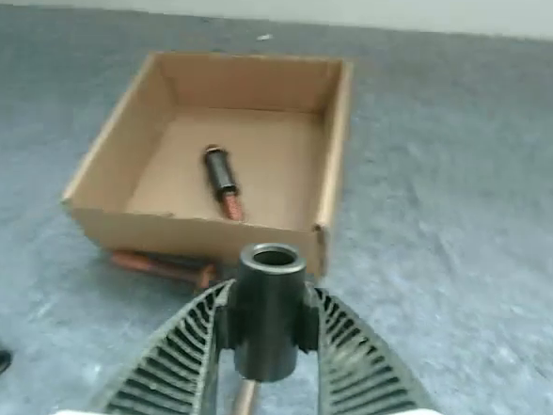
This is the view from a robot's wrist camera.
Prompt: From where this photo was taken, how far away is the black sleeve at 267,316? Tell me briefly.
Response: Seen from the camera, the black sleeve at 267,316 lies at a depth of 10.9 centimetres.

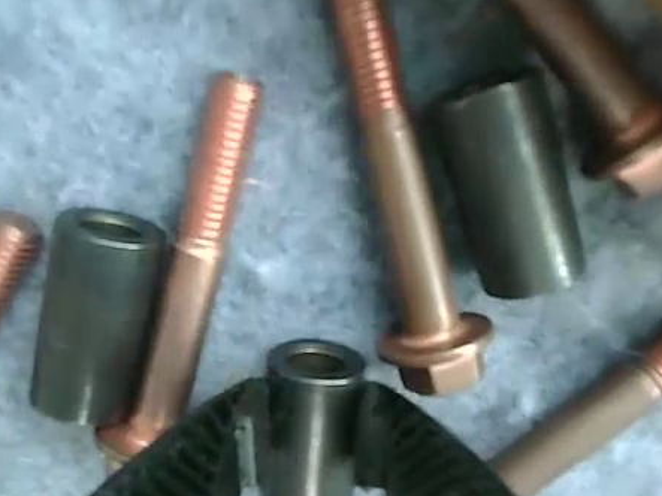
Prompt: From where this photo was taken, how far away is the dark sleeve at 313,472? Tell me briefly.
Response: Seen from the camera, the dark sleeve at 313,472 lies at a depth of 11.1 centimetres.

